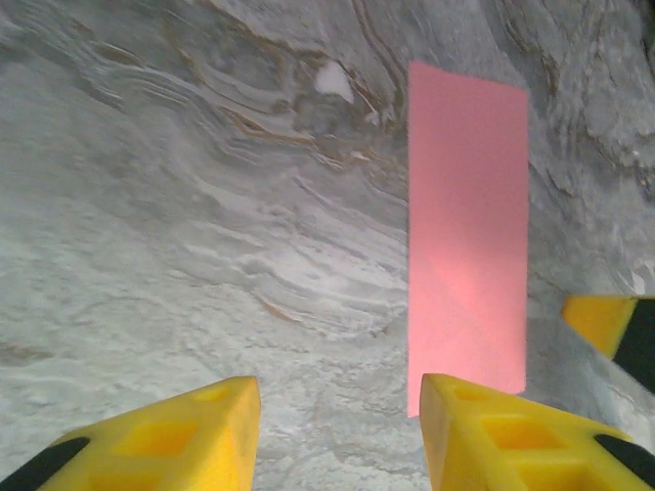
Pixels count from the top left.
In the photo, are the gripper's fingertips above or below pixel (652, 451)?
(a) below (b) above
b
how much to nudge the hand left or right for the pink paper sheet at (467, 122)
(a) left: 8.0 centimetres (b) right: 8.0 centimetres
b
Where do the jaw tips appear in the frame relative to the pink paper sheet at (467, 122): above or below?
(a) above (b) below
b
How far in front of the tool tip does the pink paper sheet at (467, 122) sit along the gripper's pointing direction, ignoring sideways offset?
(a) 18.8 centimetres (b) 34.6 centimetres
a
